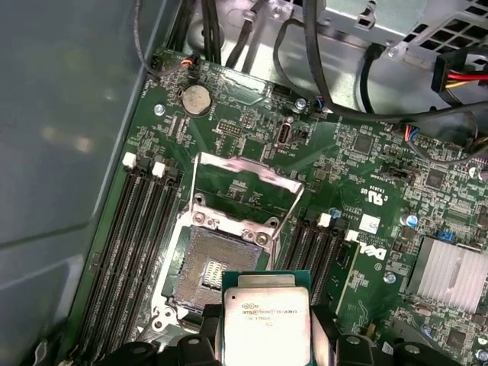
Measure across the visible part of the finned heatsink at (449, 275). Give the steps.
Actual size ≈ 4.8 cm
Endpoints: (416, 265), (483, 286)
Apparent size = √((483 - 416)² + (286 - 265)²) = 70 px
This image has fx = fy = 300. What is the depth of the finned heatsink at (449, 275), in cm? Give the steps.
Depth = focal length × actual size / apparent size = 300 × 4.8 / 70 = 20.6 cm
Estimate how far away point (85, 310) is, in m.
0.21
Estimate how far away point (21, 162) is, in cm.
12.6
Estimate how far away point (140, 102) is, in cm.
21.5
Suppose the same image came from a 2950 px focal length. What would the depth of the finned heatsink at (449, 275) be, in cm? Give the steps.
Depth = focal length × actual size / apparent size = 2950 × 4.8 / 70 = 202.3 cm
